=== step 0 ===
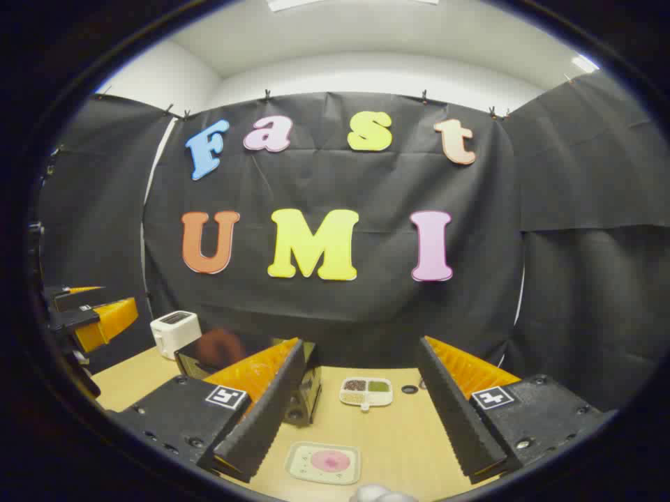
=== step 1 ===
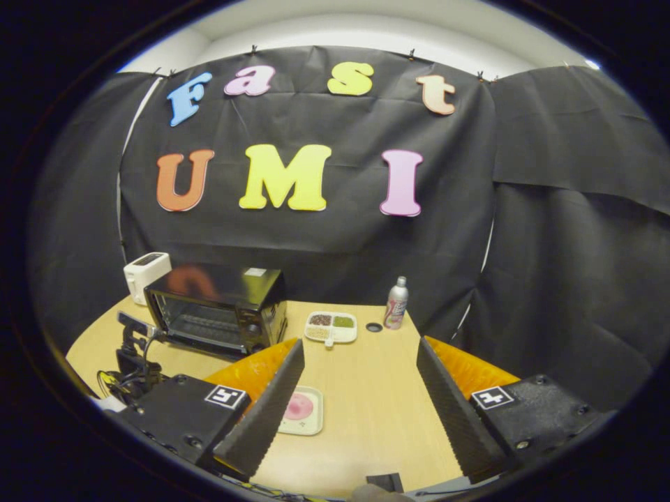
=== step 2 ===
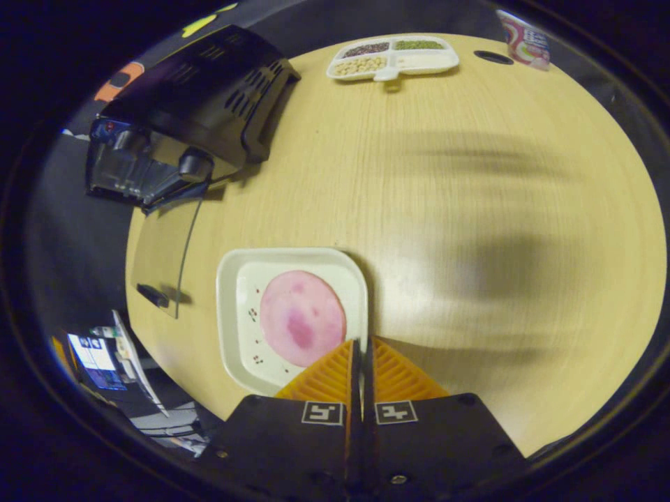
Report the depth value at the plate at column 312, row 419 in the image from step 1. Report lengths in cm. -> Roughly 32.2cm
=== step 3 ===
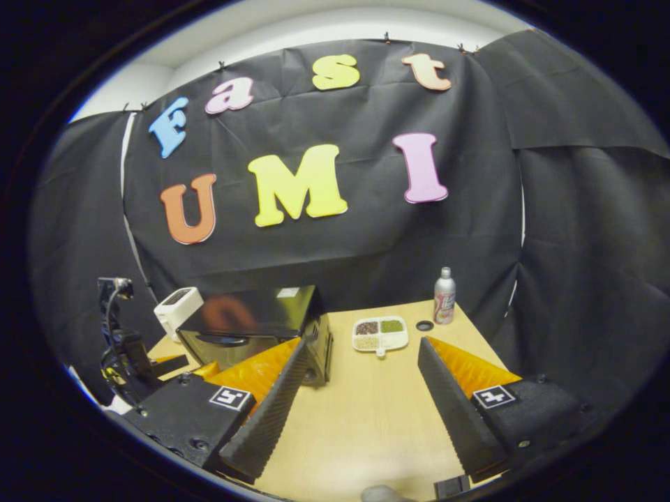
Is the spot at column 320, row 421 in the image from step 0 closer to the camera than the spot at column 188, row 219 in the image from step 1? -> Yes
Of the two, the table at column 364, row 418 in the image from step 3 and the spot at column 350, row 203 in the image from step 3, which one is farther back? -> The spot at column 350, row 203 in the image from step 3
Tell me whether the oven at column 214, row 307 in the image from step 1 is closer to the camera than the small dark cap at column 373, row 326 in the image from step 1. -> Yes
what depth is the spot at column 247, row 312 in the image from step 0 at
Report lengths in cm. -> Roughly 80.9cm
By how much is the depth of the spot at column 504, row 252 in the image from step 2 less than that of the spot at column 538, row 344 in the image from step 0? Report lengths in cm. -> 39.0cm
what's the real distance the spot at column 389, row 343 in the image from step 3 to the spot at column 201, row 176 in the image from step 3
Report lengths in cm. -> Roughly 93.4cm
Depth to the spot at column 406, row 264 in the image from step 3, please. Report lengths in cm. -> Roughly 77.9cm
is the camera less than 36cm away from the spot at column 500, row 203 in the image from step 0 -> No
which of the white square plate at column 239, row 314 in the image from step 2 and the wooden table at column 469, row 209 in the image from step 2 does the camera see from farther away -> The white square plate
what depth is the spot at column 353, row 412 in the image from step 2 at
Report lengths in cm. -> Roughly 7.0cm
